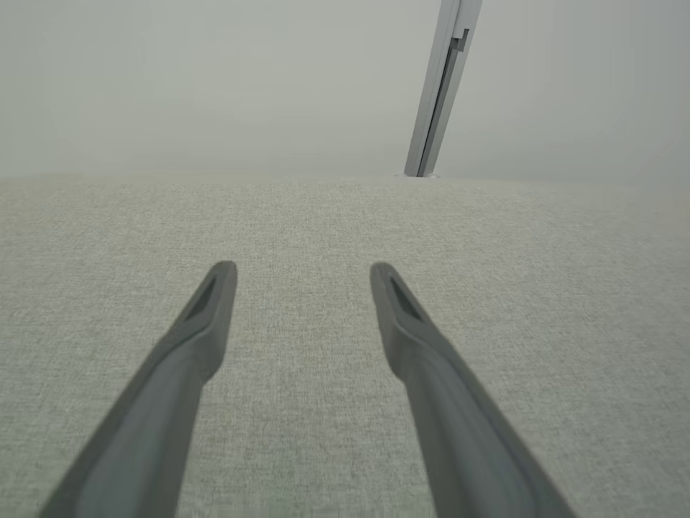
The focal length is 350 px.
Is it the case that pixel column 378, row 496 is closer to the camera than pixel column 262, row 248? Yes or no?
Yes.
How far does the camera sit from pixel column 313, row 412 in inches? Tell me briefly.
Pixel column 313, row 412 sits about 6.6 inches away.
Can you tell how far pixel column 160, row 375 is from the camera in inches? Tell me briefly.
2.6 inches or so.
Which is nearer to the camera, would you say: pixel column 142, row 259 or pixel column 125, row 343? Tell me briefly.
Pixel column 125, row 343, by the look of it.
